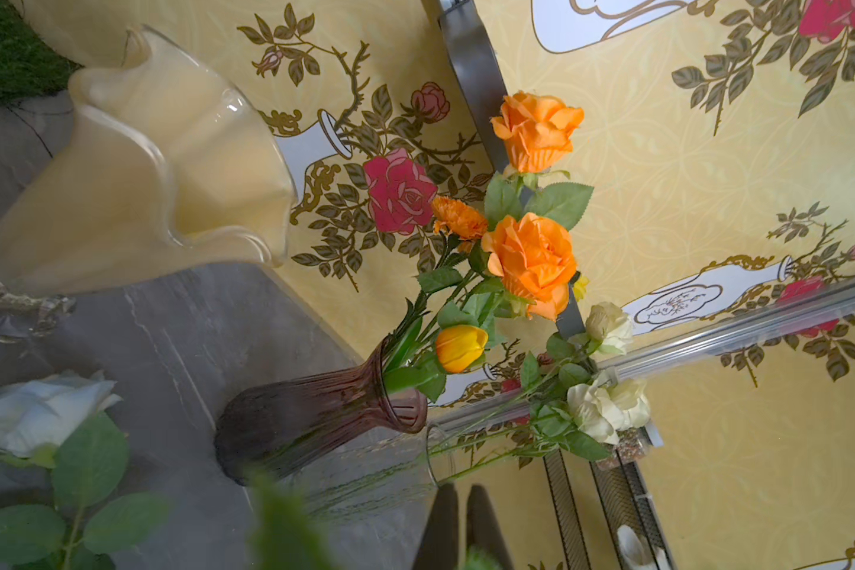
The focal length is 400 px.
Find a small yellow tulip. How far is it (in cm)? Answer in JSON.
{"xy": [461, 343], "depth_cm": 31.8}
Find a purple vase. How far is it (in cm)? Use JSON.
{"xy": [284, 421], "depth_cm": 42.0}
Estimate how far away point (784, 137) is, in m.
0.563
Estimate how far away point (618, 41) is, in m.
0.467
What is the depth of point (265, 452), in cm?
42.4
